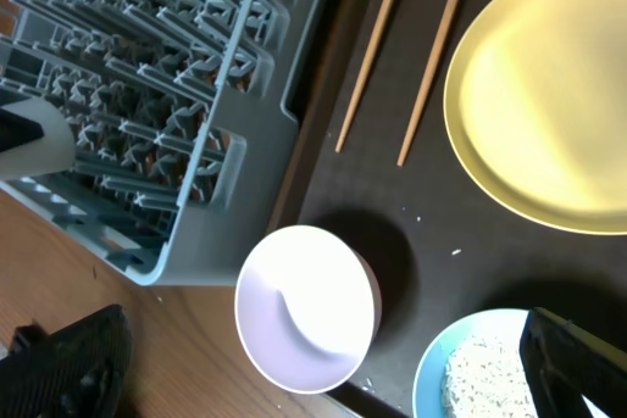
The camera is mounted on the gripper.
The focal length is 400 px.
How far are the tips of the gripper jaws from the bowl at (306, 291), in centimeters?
about 24.5 cm

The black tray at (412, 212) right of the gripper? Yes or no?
yes

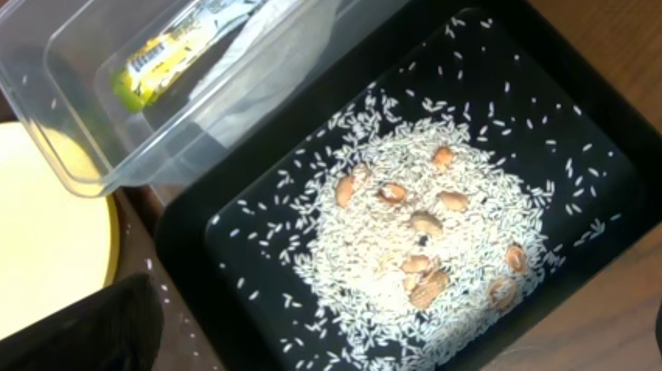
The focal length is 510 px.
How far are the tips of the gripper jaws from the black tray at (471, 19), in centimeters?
about 27.4 cm

